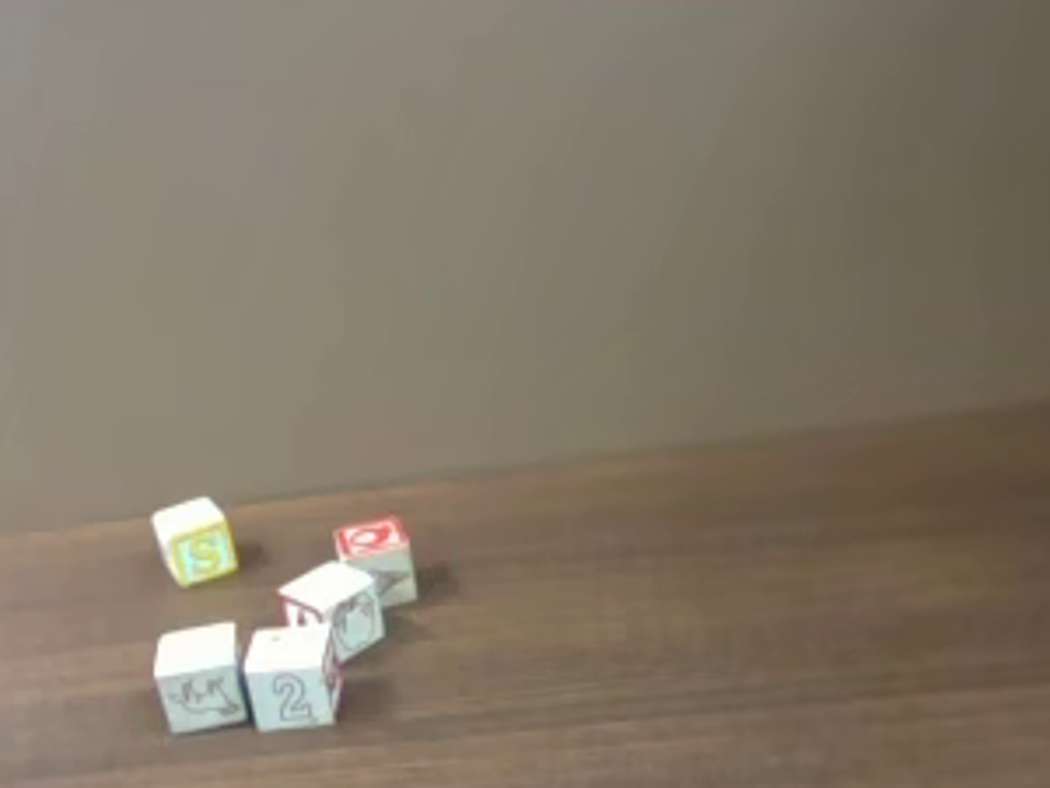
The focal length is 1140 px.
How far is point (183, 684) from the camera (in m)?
0.44
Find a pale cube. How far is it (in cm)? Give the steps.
Pixel: (201, 653)
Edges: (192, 628), (208, 725)
Size in pixels = √((208 - 192)² + (725 - 628)²) = 98 px
Actual size ≈ 3.8 cm
Depth = focal length · actual size / size in pixels = 1140 · 3.8 / 98 = 44.2 cm
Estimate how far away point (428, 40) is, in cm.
55.2
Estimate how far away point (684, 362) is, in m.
0.63
